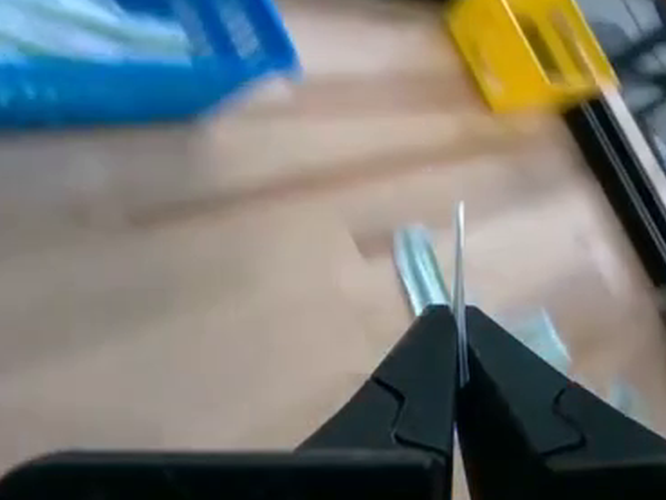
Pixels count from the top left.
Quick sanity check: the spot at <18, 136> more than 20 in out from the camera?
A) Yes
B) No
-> B) No
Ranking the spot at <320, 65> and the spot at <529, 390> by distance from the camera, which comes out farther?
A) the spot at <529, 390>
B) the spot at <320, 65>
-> B) the spot at <320, 65>
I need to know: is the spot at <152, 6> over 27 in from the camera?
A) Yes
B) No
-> B) No
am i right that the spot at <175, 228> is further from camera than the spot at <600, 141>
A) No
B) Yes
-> A) No
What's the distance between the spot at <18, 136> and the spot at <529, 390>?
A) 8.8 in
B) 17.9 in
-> A) 8.8 in
